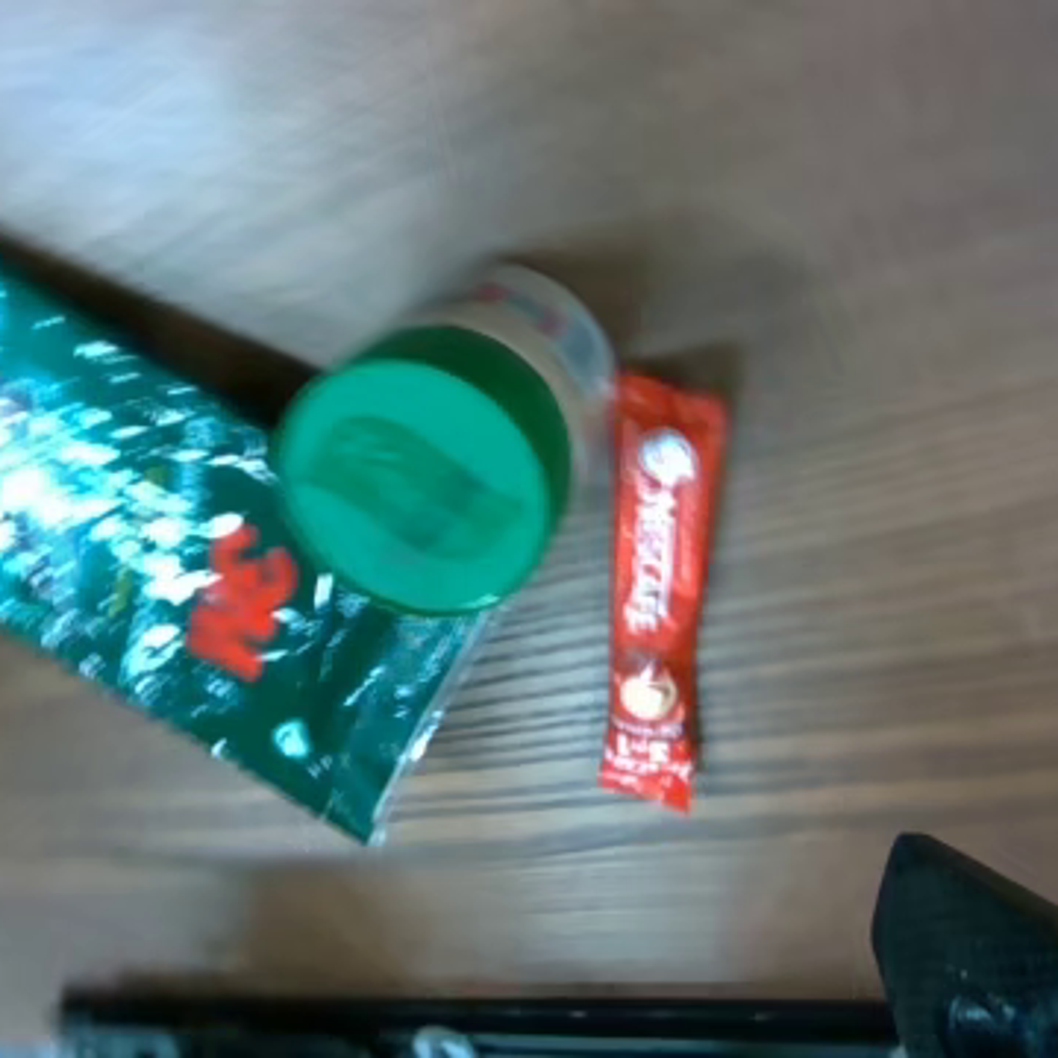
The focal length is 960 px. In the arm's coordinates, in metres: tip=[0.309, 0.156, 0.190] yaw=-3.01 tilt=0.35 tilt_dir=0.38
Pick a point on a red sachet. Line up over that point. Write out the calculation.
Red sachet: pixel (671, 421)
Where the gripper would land: (669, 311)
Gap right in the picture ≈ 0.005 m
Gap up in the picture ≈ -0.028 m
Picture right, in the arm's axes = (cos(yaw), sin(yaw)) = (cos(-3.01), sin(-3.01)) = (-0.991, -0.131)
Picture up, in the arm's axes = (-sin(yaw), cos(yaw)) = (0.131, -0.991)
Move = gap right · picture right + gap up · picture up = 0.005 · (-0.991, -0.131) + (-0.028) · (0.131, -0.991) = (-0.009, 0.027) m
Target = tip + move = (0.309, 0.156) + (-0.009, 0.027) = (0.300, 0.183) m
Distance to move = √((-0.009)² + 0.027²) = 0.028 m
Already lined up (within 0.02 m)? 0.028 ≥ 0.02, so no
